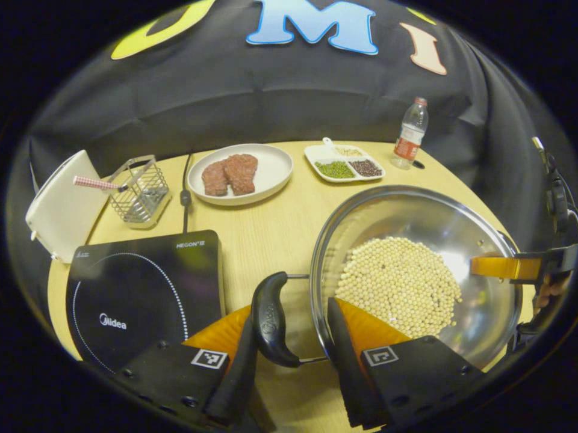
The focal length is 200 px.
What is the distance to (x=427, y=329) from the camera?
139mm

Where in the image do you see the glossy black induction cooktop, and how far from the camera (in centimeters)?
(142,288), 15.0 centimeters

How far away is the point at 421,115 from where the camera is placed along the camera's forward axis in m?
0.307

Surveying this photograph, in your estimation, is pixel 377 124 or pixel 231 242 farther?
pixel 377 124

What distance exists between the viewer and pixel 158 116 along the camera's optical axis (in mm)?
357

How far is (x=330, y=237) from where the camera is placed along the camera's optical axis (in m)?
0.165

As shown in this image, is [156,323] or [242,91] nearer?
[156,323]

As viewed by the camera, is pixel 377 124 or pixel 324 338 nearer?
pixel 324 338

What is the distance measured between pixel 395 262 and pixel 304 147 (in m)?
0.411

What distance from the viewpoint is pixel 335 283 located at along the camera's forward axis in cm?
18.4

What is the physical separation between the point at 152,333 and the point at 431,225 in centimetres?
36.9

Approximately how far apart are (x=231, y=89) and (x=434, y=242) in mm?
563

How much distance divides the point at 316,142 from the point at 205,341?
1.831 ft

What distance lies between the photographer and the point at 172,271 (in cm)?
17.1

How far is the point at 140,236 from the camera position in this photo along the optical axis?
275mm

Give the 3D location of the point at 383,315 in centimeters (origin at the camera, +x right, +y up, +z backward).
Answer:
(10.2, -12.1, -16.3)

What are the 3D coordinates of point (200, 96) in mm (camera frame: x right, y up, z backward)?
(-226, 348, -360)

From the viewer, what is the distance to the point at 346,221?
0.610 feet
